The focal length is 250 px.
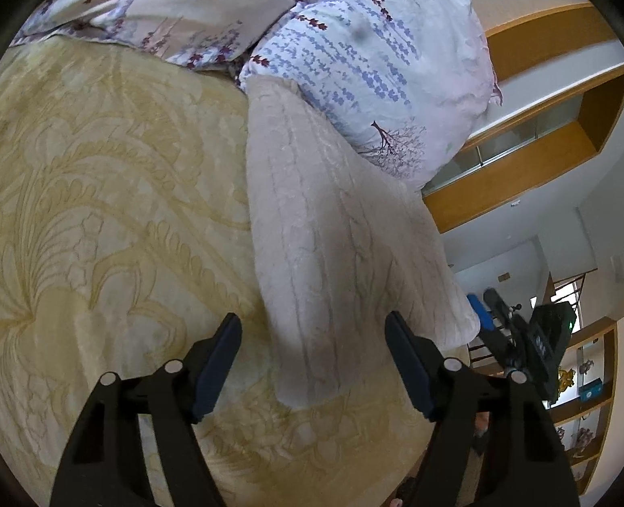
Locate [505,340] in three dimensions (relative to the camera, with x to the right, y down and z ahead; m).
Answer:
(0.258, 0.116, 0.240)

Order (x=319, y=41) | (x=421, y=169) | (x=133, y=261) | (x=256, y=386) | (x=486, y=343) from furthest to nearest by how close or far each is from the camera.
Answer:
(x=421, y=169), (x=486, y=343), (x=319, y=41), (x=256, y=386), (x=133, y=261)

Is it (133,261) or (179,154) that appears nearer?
(133,261)

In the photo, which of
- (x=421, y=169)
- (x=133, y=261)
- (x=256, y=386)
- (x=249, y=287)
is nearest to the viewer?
(x=133, y=261)

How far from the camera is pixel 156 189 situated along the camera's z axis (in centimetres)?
11.4

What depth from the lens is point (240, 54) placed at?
175 millimetres

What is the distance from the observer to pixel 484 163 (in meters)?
1.313

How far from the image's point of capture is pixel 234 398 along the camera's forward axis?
0.345ft

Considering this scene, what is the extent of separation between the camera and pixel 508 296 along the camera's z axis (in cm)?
356.5

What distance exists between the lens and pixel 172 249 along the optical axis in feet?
0.369

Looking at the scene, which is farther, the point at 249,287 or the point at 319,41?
the point at 319,41

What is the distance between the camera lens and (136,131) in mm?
109

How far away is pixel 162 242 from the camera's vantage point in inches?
4.28

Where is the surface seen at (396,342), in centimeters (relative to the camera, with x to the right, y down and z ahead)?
(3.7, 3.9, 9.9)

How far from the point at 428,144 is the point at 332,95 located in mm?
177

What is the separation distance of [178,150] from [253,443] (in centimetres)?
17.6

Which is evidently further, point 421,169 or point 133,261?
point 421,169

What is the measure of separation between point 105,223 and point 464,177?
182.3cm

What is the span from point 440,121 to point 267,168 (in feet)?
0.958

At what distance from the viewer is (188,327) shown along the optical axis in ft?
0.336

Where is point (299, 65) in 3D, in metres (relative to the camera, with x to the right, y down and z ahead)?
(-0.013, -0.178, 0.186)

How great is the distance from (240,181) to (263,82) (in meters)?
0.099

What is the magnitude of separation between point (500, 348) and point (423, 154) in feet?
0.994
